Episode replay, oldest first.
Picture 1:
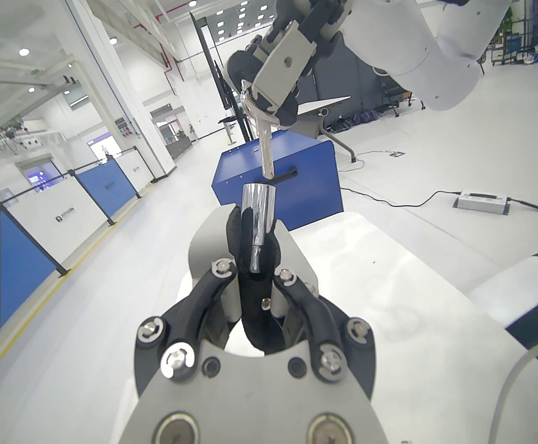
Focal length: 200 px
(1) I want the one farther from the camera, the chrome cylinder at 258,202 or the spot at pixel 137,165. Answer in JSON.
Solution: {"value": "spot at pixel 137,165"}
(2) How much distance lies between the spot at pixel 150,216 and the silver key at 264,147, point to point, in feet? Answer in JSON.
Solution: {"value_ft": 12.5}
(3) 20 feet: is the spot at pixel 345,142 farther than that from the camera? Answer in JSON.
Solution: {"value": false}
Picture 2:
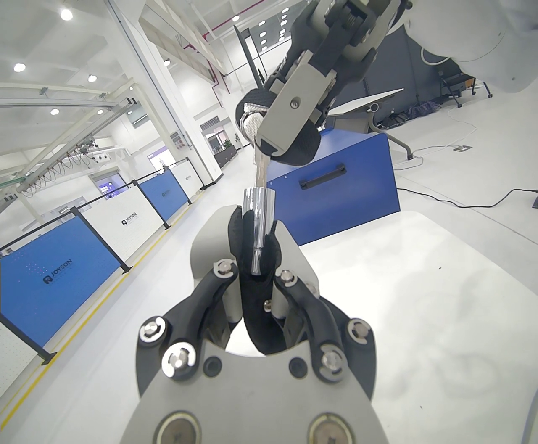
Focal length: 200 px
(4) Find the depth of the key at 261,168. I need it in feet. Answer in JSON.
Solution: {"value_ft": 0.4}
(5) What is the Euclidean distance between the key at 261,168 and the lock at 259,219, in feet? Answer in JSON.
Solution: {"value_ft": 0.1}
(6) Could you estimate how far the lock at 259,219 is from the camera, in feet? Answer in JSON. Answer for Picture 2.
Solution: {"value_ft": 0.4}
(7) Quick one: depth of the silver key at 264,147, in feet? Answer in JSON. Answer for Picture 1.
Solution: {"value_ft": 0.4}
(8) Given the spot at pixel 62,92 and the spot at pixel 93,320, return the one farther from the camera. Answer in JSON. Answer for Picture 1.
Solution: {"value": "spot at pixel 62,92"}
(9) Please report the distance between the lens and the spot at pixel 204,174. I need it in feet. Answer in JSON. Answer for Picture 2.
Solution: {"value_ft": 20.6}
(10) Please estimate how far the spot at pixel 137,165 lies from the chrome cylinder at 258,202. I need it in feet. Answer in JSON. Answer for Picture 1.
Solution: {"value_ft": 20.9}
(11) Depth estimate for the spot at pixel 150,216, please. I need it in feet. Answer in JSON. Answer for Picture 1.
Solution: {"value_ft": 11.3}
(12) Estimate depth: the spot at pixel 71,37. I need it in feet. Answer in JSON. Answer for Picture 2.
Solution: {"value_ft": 10.6}
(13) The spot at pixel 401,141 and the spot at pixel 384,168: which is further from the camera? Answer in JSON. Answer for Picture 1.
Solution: {"value": "spot at pixel 401,141"}
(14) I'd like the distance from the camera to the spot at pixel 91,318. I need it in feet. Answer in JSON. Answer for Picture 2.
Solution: {"value_ft": 7.6}
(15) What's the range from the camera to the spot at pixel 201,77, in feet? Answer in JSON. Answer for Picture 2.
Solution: {"value_ft": 20.9}
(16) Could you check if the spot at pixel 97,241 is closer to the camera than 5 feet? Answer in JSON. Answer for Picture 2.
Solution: {"value": false}
